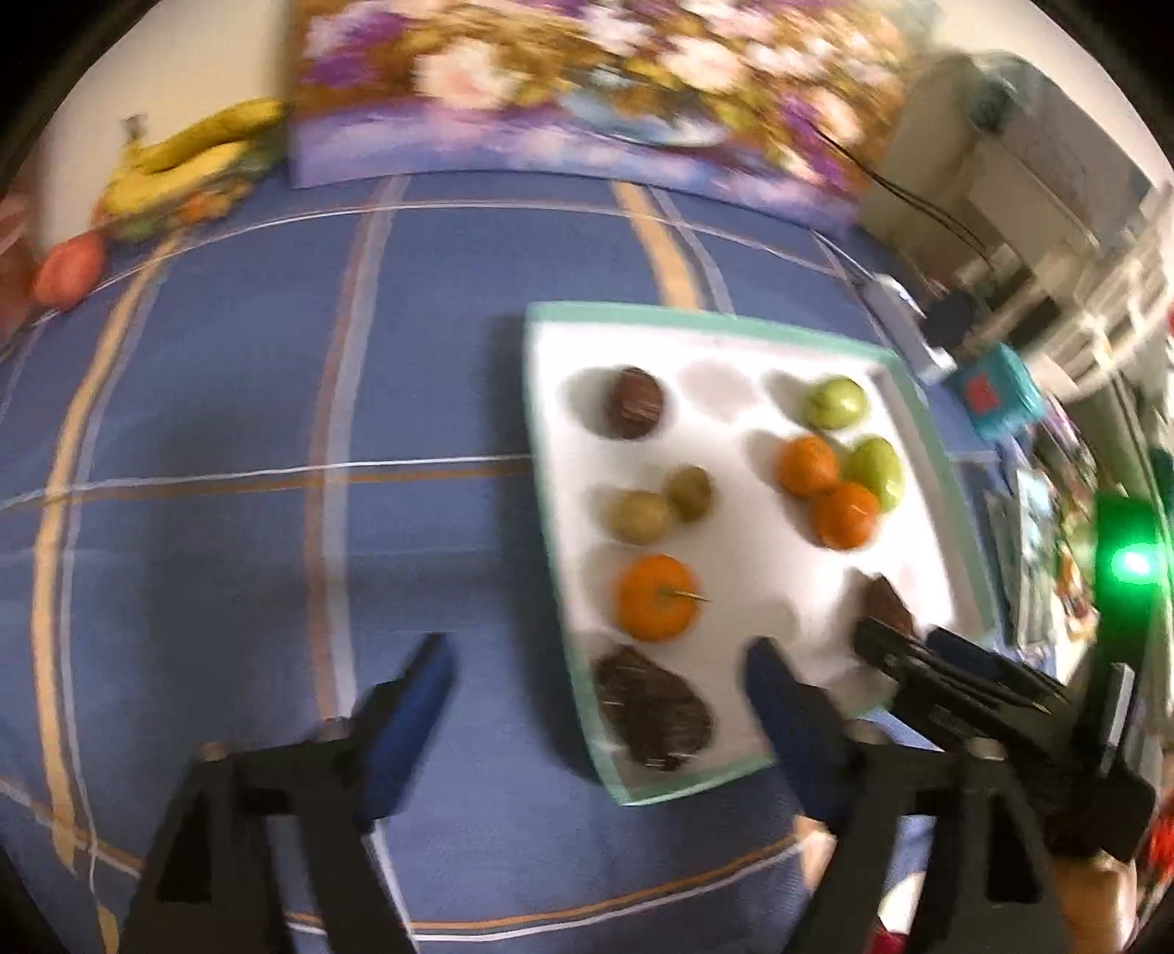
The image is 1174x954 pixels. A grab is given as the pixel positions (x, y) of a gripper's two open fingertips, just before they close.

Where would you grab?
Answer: [[789, 407], [866, 429]]

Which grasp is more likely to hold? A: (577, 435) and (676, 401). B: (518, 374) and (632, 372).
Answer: A

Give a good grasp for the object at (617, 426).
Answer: [[580, 407], [673, 418]]

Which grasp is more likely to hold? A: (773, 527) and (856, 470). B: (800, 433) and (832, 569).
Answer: B

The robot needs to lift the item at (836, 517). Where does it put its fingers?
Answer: [[792, 431], [849, 568]]

